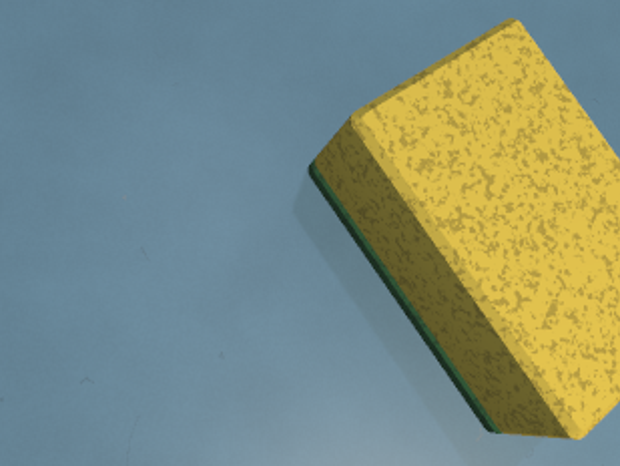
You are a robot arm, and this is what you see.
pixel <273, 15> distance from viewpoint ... 19.2 cm
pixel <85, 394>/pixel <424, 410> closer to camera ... pixel <85, 394>
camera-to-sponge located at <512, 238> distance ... 15.2 cm
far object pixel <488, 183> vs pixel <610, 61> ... pixel <610, 61>
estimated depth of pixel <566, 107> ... 16.6 cm
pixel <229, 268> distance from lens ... 17.0 cm
